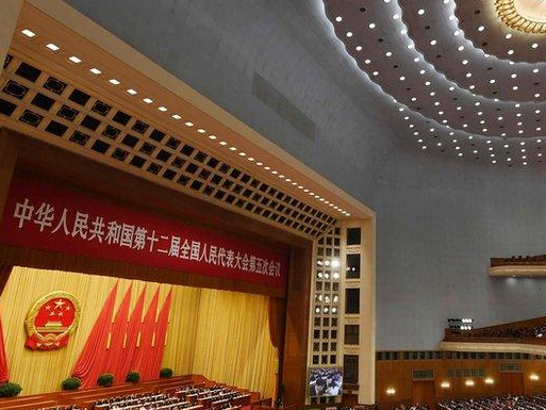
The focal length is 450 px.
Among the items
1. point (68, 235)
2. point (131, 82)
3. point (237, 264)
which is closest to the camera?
point (131, 82)

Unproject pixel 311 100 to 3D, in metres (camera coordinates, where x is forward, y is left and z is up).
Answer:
(14.93, -1.36, 3.47)

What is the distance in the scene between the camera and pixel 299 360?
58.9 ft

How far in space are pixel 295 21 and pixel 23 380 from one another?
48.2 ft

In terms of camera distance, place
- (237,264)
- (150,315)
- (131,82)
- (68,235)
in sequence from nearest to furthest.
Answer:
(131,82), (68,235), (237,264), (150,315)

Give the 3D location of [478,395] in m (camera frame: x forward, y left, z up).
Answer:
(19.98, -9.79, -9.12)

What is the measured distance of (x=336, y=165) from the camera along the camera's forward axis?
667 inches

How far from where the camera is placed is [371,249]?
19380 mm

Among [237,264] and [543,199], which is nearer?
[237,264]

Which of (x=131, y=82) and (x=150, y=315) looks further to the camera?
(x=150, y=315)

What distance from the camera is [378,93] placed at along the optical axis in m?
16.5

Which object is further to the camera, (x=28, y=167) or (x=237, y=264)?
(x=237, y=264)

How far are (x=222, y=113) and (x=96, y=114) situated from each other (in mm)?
2713

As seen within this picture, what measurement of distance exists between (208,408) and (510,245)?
16.7m

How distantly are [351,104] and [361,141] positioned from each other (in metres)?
1.92

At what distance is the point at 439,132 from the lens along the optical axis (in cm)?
1949

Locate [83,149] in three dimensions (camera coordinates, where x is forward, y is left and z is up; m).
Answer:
(11.66, 4.28, 1.31)

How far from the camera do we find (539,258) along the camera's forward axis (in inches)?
841

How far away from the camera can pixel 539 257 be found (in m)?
21.3

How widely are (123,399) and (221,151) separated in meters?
10.3

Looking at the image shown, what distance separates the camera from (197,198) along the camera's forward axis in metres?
14.4

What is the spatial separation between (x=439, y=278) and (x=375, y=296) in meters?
4.01

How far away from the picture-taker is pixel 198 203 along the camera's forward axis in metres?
14.4
